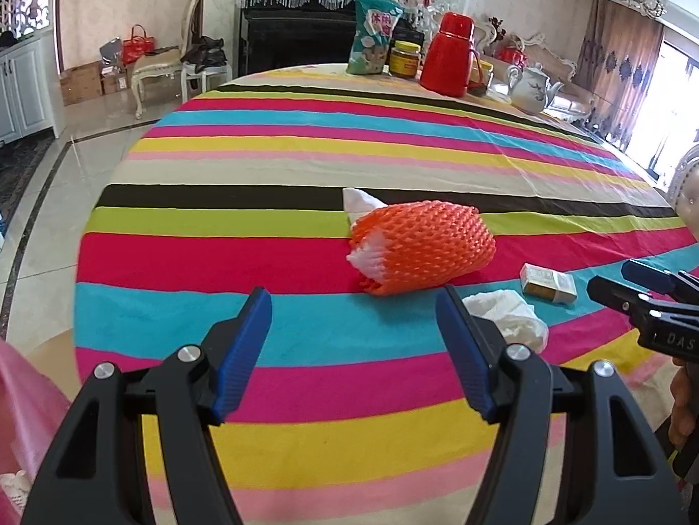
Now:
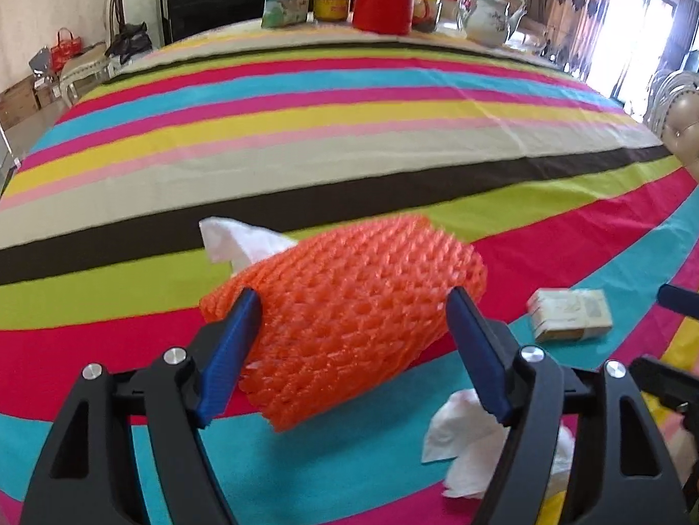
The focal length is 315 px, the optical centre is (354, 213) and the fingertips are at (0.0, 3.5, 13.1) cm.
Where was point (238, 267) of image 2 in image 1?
[365, 212]
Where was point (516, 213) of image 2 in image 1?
[522, 227]
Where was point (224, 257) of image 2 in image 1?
[354, 209]
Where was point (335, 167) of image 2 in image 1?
[409, 182]
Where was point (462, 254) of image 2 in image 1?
[487, 235]
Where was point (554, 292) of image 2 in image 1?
[537, 267]
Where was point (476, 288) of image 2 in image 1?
[489, 255]
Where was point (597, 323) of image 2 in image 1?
[565, 290]
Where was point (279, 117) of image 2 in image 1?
[370, 144]
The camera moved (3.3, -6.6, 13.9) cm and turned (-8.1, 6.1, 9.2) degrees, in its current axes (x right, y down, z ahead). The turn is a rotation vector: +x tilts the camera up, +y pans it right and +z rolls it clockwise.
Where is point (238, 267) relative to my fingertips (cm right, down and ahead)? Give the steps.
Same point in image 1: (365, 212)
Lens distortion: small
Without the rotation = (365, 212) rotated by (8.1, -6.1, -9.2) degrees = (328, 168)
Shift in y = 168 - 267 = -99 px
Pixels from centre = 168 - 213 = -45 px
Depth = (focal length × move down - pixels from centre × move ahead) / shift = (315 × (-6.6) - (-45) × 13.9) / (-99) = (-2079 - (-625.5)) / (-99) = -1453.5 / (-99) = 14.7 cm
Right of the camera ≈ -5.7 cm
Down from the camera ≈ 2.7 cm
From the fingertips = (right, down, depth) - fingertips = (-5.7, 2.7, 14.7) - (0.0, 3.5, 13.1) = (-5.7, -0.8, 1.6) cm
If I closed now, would that point be between the fingertips? no
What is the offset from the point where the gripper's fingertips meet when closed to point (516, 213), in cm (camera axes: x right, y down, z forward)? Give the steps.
Same point in image 1: (522, 227)
Lens distortion: significant, but it mostly cancels in the depth
Without the rotation = (522, 227) rotated by (8.1, -6.1, -9.2) degrees = (479, 159)
Shift in y = 159 - 213 = -54 px
Pixels from centre = 159 - 213 = -54 px
Depth = (focal length × move down - pixels from centre × move ahead) / shift = (315 × (-6.6) - (-54) × 13.9) / (-54) = (-2079 - (-750.6)) / (-54) = -1328.4 / (-54) = 24.6 cm
Right of the camera ≈ 14.1 cm
Down from the camera ≈ 0.0 cm
From the fingertips = (right, down, depth) - fingertips = (14.1, 0.0, 24.6) - (0.0, 3.5, 13.1) = (14.1, -3.5, 11.5) cm
If I closed now, would that point be between the fingertips? no
